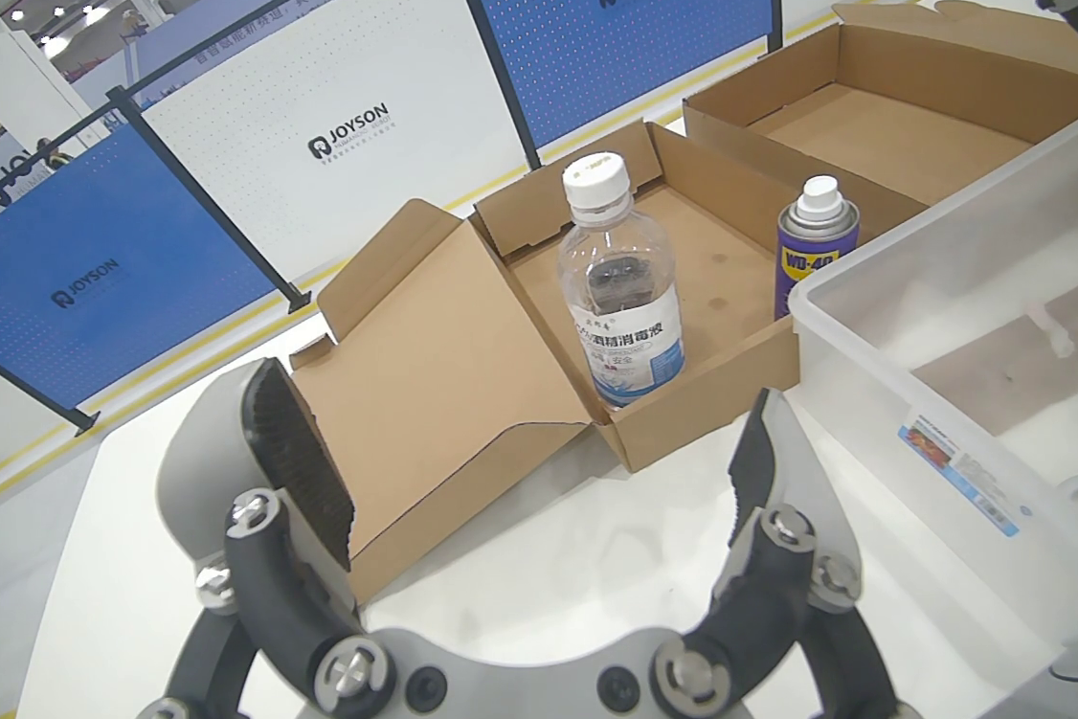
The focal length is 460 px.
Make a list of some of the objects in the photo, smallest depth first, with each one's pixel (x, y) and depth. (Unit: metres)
clear plastic bottle: [617, 263]; 0.235 m
blue spray can: [821, 226]; 0.257 m
open cardboard box: [456, 368]; 0.364 m

